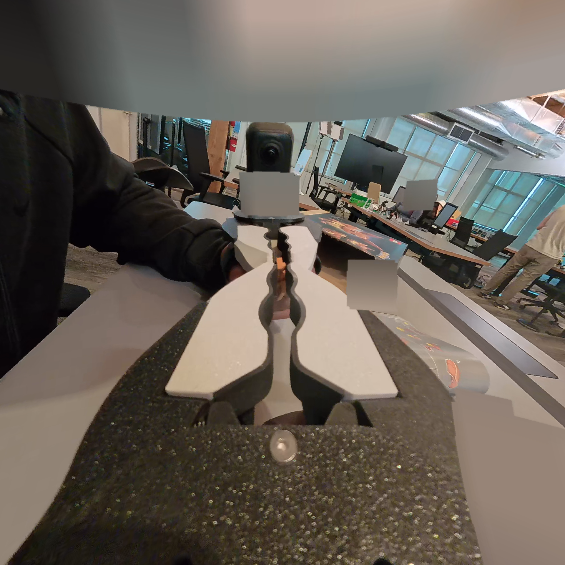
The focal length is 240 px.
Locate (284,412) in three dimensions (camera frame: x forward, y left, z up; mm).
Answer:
(203, -2, -111)

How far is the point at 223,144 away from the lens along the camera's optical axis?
2594 mm

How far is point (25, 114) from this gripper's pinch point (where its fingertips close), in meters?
0.26

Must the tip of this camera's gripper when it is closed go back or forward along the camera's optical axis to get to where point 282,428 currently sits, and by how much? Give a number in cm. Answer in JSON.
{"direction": "back", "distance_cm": 9.1}

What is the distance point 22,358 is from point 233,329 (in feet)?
0.68

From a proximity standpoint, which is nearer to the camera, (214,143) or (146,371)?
(146,371)

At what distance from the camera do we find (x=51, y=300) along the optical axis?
0.757 feet

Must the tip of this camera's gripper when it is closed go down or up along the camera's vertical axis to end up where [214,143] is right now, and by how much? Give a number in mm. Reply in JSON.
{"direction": "up", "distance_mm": 1508}

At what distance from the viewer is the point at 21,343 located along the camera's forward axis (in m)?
0.19

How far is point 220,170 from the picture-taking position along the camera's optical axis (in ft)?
8.84

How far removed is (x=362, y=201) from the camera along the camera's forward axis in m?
3.71

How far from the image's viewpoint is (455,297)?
609 mm

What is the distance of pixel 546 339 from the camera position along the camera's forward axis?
2.92 meters

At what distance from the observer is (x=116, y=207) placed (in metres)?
0.31

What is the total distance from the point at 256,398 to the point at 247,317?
0.089 ft

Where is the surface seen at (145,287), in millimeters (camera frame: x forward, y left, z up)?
(290, 168, -6)

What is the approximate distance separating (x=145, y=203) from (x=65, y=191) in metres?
0.09

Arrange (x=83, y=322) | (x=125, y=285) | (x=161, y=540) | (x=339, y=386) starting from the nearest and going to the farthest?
(x=161, y=540) → (x=339, y=386) → (x=83, y=322) → (x=125, y=285)

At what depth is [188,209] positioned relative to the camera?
23.47 inches

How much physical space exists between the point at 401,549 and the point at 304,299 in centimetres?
7.1

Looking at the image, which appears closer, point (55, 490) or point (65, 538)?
point (65, 538)

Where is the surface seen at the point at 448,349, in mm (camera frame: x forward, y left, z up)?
(290, -204, -82)

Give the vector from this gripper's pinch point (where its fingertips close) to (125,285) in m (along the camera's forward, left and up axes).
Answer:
(0.140, 0.188, -0.013)

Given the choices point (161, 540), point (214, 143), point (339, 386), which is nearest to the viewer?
point (161, 540)

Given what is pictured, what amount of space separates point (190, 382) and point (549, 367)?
24.31 inches

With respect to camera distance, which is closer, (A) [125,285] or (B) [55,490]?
(B) [55,490]

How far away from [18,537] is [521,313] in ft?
16.66
